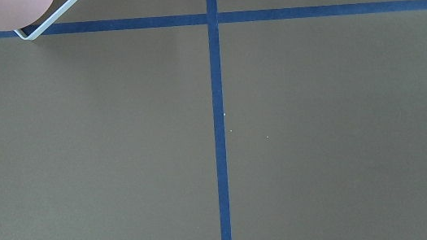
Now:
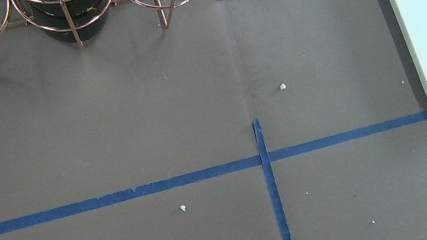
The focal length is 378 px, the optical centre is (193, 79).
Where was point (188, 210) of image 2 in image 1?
out of view
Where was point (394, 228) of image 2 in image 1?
out of view
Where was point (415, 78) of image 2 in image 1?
out of view
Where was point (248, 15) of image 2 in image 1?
out of view
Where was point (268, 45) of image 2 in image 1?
out of view
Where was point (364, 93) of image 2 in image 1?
out of view
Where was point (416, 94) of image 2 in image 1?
out of view
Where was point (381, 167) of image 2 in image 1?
out of view
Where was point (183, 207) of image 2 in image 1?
out of view
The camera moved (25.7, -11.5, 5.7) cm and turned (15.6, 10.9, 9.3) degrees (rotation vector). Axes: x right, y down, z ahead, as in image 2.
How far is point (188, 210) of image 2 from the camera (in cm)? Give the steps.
In image 1: out of view, so can't triangulate
Estimated depth ≈ 35.8 cm
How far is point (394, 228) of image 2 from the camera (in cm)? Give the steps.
In image 1: out of view, so can't triangulate
Estimated depth ≈ 39.1 cm
